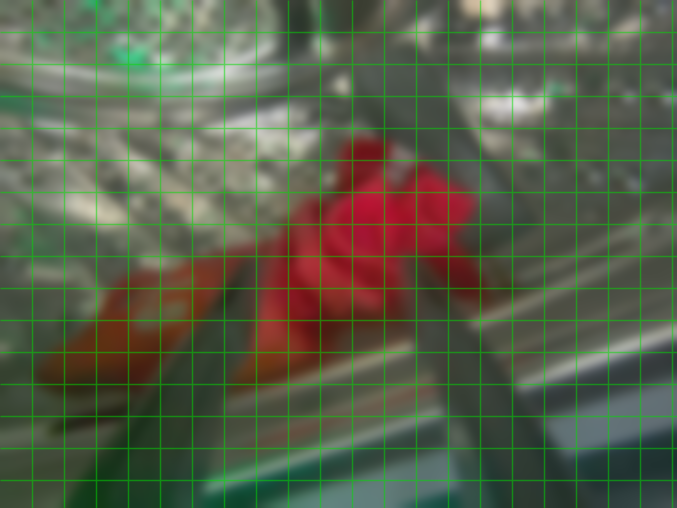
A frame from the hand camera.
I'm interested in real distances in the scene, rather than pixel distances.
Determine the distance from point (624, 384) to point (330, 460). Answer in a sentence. distance from point (624, 384) to point (330, 460) is roughly 90 millimeters
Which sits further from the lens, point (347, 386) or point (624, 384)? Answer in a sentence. In this photo, of point (624, 384) and point (347, 386), the more distant one is point (347, 386).
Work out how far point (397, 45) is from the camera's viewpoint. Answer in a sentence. The estimated depth of point (397, 45) from the camera is 297 millimeters.
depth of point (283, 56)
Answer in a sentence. Point (283, 56) sits 313 millimeters from the camera.
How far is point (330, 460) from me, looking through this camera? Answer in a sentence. The z-distance from the camera to point (330, 460) is 114 millimeters.
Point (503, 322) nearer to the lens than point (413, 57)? Yep
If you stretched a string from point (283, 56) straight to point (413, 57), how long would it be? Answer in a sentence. Between point (283, 56) and point (413, 57), the distance is 118 millimeters.
